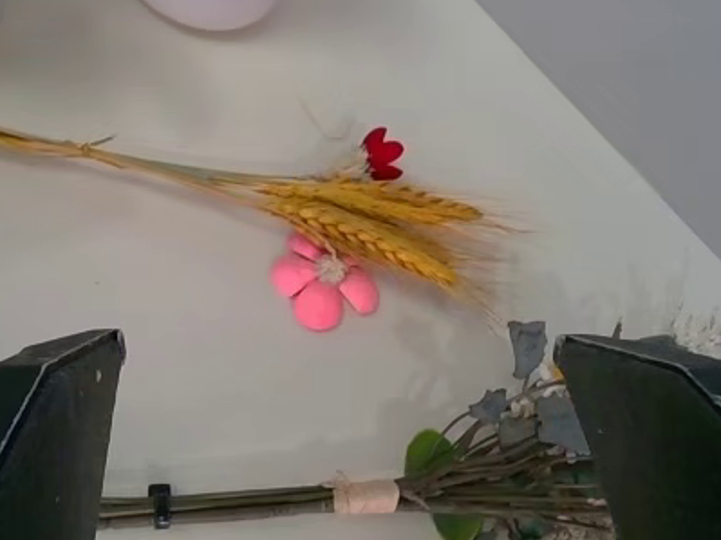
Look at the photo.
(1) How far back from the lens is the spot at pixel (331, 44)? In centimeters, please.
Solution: ~39.8 centimeters
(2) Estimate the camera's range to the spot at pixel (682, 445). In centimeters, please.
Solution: ~7.9 centimeters
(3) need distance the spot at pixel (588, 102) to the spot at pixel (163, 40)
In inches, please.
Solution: ~11.6 inches
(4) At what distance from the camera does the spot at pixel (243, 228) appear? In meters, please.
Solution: ~0.325 meters
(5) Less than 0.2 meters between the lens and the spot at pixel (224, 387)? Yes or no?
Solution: no
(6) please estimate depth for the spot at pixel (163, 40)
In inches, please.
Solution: ~13.6 inches
